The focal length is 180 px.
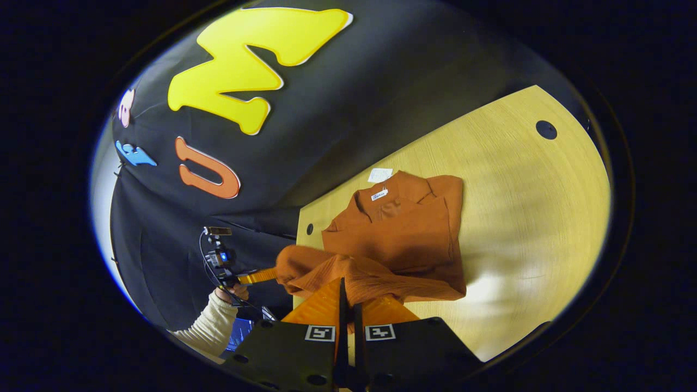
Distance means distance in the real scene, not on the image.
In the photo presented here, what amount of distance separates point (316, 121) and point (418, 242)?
328 millimetres

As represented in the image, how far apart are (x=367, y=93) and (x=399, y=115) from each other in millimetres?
95

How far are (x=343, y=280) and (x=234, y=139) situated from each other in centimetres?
40.9

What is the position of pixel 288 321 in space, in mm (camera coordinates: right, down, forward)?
(-33, 75, 70)

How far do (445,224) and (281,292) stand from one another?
128.7cm

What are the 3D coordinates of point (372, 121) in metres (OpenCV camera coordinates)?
(0.049, -0.184, 0.326)

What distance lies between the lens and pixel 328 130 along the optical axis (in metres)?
0.338

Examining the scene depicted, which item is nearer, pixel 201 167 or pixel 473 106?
pixel 473 106

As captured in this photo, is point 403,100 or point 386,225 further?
point 386,225

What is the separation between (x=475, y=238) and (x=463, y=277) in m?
0.079

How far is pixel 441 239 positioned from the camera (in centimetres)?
26.8

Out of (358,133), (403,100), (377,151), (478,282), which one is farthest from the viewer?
(377,151)

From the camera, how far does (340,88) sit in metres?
0.238

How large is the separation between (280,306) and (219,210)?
0.935m

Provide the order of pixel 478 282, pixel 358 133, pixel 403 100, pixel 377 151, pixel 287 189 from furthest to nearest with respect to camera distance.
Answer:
pixel 287 189 → pixel 377 151 → pixel 358 133 → pixel 403 100 → pixel 478 282

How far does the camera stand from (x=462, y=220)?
267 mm

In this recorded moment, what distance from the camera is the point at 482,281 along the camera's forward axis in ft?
0.628

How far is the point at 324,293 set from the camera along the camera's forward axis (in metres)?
0.108

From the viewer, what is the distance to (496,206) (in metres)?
0.217

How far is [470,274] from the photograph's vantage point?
215 mm

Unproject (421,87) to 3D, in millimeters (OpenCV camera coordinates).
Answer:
(131, -230, 233)

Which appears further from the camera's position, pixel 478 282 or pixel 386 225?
pixel 386 225

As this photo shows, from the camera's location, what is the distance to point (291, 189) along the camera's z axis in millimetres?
588
